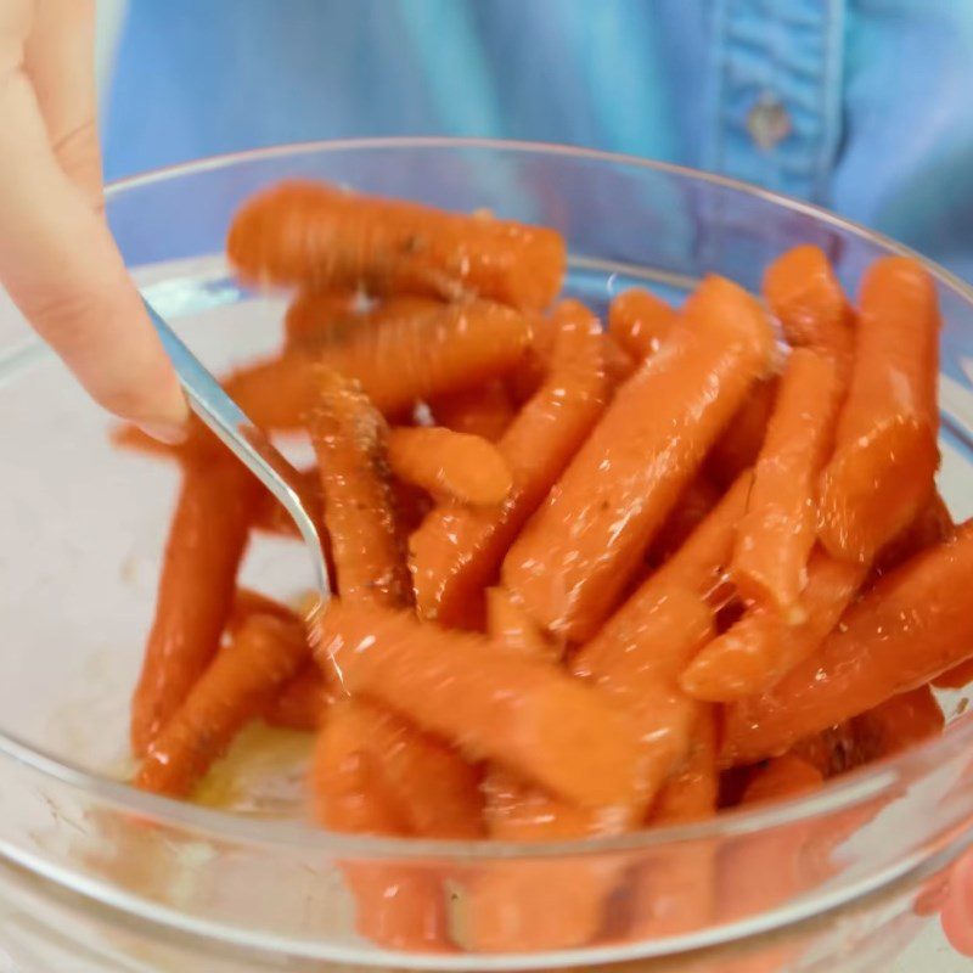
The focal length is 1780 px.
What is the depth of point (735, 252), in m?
0.451
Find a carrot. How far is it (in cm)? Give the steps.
Pixel: (637, 465)
Endpoints: (538, 620), (747, 294)
Size in the image = √((747 − 538)² + (620 − 294)²) = 387 px
Actual size ≈ 7.5 cm
Distance = focal length × actual size ÷ size in the image = 1780 × 7.5 ÷ 387 = 34.5 cm
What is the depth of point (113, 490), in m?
0.429
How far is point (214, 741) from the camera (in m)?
0.376
